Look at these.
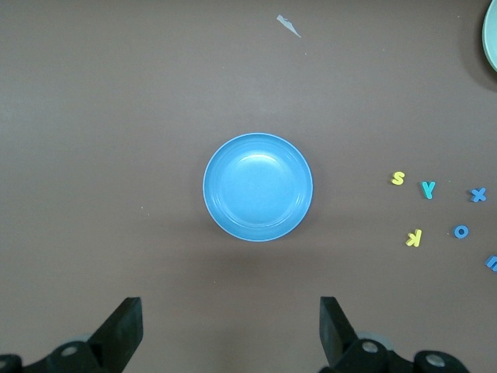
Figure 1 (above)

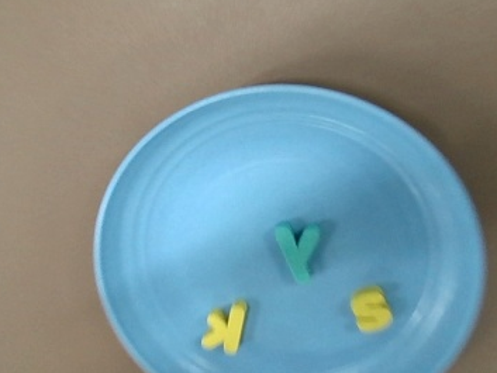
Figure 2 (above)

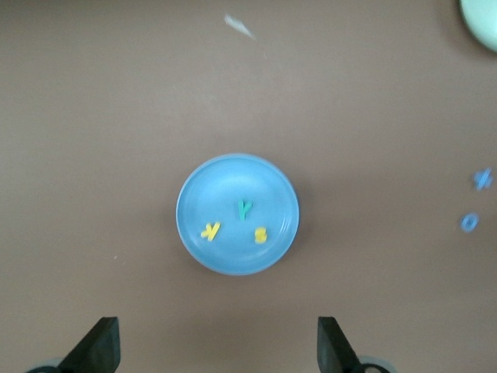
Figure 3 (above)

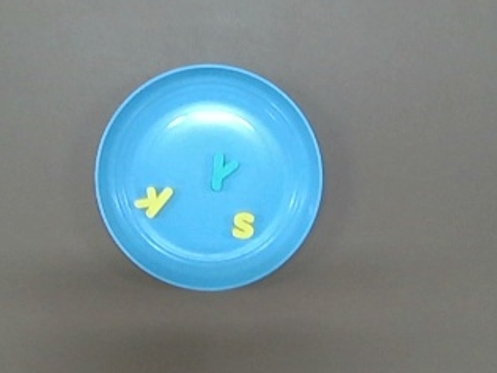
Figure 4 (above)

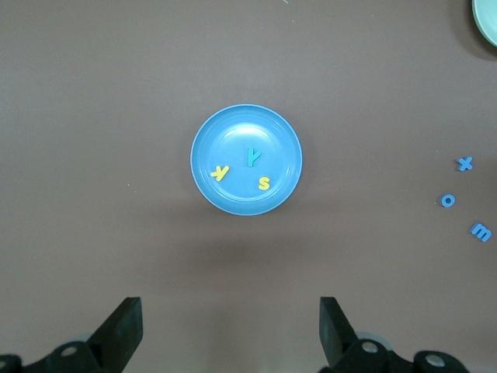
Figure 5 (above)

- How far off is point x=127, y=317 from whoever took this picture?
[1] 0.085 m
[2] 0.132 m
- [2] 0.132 m
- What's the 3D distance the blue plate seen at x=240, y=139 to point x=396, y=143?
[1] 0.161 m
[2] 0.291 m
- [2] 0.291 m
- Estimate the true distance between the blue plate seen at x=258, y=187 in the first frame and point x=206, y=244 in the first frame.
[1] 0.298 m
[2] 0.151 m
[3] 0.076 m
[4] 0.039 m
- [2] 0.151 m
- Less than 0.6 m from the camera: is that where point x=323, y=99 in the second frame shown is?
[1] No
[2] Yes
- [2] Yes
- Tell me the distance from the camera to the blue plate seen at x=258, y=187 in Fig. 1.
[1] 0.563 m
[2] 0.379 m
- [1] 0.563 m
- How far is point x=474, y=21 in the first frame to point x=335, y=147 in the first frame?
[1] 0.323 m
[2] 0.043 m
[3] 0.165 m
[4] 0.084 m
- [1] 0.323 m
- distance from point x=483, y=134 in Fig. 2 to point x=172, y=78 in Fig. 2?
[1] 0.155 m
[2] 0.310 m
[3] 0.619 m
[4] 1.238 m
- [1] 0.155 m
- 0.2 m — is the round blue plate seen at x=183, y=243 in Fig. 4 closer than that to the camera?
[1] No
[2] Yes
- [1] No
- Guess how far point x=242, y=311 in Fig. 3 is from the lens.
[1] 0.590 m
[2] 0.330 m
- [1] 0.590 m
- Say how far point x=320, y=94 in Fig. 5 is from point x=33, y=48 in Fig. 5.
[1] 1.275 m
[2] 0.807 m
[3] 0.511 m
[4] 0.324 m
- [3] 0.511 m
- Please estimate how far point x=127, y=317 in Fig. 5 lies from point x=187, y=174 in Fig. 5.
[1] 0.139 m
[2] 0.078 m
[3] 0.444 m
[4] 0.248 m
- [3] 0.444 m
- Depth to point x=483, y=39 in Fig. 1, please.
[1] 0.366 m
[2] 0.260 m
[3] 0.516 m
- [3] 0.516 m
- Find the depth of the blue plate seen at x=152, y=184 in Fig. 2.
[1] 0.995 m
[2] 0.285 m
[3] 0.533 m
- [2] 0.285 m
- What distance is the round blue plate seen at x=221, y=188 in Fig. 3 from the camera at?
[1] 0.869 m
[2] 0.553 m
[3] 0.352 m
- [2] 0.553 m
